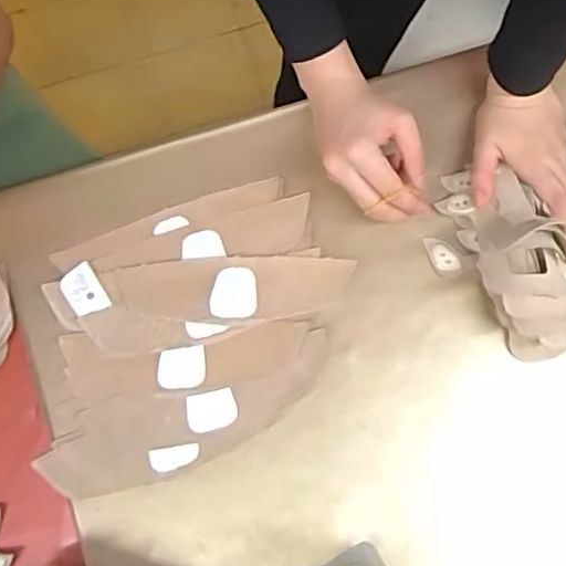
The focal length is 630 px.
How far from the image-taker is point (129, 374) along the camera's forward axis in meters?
0.51

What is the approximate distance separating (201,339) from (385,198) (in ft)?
0.56

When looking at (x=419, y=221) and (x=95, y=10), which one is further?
(x=95, y=10)

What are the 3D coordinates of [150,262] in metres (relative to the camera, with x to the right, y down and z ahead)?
(-0.098, -0.019, 0.523)

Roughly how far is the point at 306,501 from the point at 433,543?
101mm

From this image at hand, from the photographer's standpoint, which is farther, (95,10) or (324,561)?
(95,10)

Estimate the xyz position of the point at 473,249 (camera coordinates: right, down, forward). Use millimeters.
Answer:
(154, -27, 490)

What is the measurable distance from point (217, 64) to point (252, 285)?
98.9cm

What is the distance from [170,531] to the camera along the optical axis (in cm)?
49.6

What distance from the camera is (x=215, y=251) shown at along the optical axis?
51.7 cm

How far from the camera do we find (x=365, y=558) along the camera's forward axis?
0.47 m

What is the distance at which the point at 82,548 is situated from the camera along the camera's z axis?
1.646ft

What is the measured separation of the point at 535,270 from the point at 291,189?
0.689 ft

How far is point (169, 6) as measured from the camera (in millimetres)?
1397

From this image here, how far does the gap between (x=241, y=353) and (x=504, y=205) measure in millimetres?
228

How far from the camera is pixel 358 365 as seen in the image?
19.46 inches

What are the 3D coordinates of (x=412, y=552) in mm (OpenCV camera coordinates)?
(99, 194, 482)

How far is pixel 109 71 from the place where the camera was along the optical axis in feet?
4.55

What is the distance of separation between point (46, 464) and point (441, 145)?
0.38m

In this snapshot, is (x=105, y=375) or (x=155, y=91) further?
(x=155, y=91)

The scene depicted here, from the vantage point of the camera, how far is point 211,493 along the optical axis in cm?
49.1
